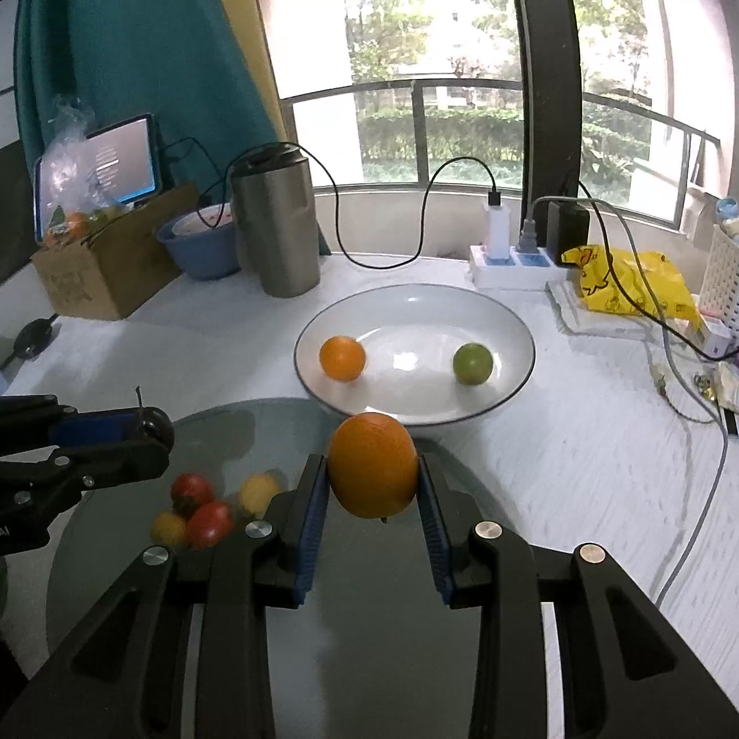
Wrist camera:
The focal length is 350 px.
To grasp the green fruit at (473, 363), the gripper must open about 0.03m.
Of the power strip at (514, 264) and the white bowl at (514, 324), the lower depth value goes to the white bowl.
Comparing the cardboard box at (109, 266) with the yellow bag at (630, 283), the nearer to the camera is the yellow bag.
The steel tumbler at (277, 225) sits 0.33m from the camera.
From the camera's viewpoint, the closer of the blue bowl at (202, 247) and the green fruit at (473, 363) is the green fruit.
